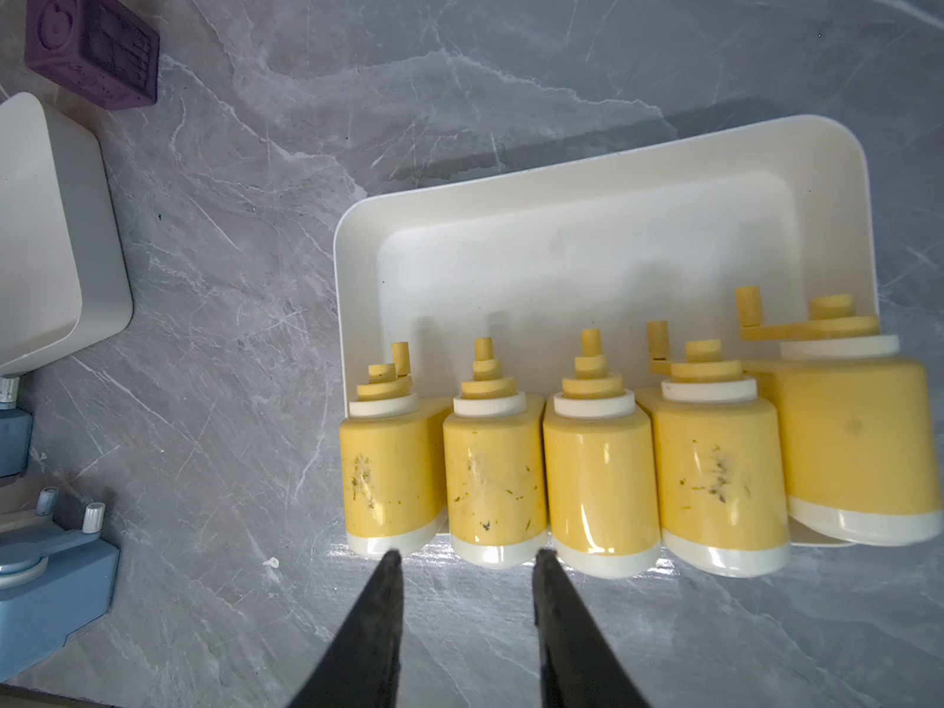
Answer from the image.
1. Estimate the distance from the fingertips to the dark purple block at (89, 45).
About 42.1 centimetres from the dark purple block at (89, 45).
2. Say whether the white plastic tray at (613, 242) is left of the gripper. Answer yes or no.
no
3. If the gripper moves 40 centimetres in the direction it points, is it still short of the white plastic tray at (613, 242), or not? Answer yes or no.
no
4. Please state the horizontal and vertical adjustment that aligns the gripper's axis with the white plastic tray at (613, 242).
The sideways and vertical offset from the gripper's axis to the white plastic tray at (613, 242) is 8.5 centimetres right and 3.3 centimetres up.
